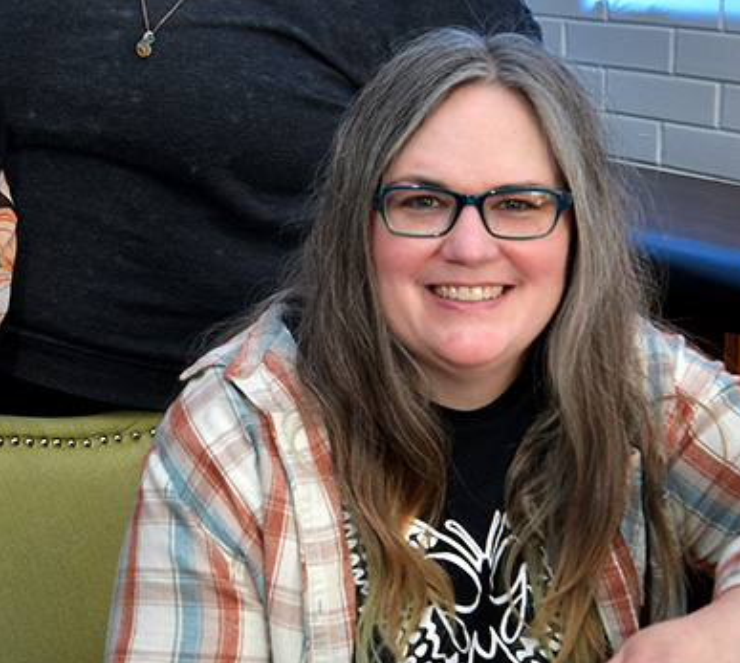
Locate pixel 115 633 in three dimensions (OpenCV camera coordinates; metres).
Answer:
(-0.19, 0.23, 1.11)

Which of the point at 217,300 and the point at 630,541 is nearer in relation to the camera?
the point at 630,541

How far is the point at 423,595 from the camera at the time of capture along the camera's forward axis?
1185 mm

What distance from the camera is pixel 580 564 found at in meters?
1.23

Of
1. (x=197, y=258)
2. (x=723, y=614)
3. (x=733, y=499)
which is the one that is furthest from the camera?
(x=197, y=258)

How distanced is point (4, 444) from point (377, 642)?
0.49 meters

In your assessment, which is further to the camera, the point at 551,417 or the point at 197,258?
the point at 197,258

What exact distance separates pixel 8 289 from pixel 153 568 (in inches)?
22.5

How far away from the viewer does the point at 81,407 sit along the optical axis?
1.82 metres

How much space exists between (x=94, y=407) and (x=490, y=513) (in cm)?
72

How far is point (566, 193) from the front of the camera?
122cm

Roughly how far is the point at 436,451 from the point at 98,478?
41cm

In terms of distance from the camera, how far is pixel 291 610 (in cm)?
113

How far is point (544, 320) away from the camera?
48.8 inches

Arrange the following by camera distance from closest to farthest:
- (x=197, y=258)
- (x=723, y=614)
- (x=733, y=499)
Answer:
(x=723, y=614) → (x=733, y=499) → (x=197, y=258)

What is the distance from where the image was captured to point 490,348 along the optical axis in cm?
119

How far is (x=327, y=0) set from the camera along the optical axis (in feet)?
5.68

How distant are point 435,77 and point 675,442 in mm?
383

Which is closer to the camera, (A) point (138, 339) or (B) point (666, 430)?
(B) point (666, 430)

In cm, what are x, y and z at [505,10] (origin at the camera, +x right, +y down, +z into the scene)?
(16, -39, 183)

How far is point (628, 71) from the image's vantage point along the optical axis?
2.51 metres

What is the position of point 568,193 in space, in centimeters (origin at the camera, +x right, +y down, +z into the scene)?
(16, -11, 123)

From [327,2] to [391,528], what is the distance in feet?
2.55
